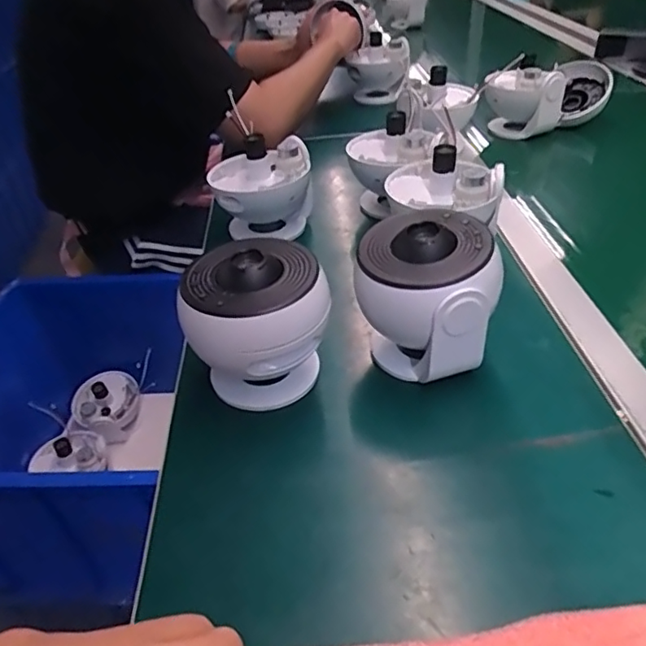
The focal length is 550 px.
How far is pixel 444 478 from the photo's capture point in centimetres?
38.8

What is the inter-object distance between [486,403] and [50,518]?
1.640 feet

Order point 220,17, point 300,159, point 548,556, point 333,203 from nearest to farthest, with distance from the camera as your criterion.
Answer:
point 548,556 → point 300,159 → point 333,203 → point 220,17

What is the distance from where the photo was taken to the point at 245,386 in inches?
18.25

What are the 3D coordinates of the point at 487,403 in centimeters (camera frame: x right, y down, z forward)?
(13.2, 6.4, 44.3)

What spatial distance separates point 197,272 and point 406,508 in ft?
0.74

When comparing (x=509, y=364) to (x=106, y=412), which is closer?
(x=509, y=364)

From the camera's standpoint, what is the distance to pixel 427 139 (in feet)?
2.05

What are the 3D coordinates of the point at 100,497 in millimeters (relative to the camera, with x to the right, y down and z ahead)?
(-244, 191, 608)

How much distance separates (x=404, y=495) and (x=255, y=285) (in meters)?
0.18

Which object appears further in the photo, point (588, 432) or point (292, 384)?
point (292, 384)

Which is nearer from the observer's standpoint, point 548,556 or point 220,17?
point 548,556

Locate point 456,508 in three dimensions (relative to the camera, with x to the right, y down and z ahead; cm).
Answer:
(8.9, 12.4, 37.0)

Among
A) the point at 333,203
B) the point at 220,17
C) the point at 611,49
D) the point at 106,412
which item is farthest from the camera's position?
the point at 220,17

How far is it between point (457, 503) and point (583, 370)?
0.17 meters

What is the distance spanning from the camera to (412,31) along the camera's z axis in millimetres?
1516

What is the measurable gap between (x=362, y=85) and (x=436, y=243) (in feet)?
2.35

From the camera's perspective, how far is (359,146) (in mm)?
678

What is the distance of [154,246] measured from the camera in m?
1.01

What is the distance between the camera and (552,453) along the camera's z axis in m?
0.40

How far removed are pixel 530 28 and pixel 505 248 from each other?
1878 mm

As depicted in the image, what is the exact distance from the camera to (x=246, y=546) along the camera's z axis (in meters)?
0.36

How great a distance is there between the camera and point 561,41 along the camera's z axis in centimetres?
212.9
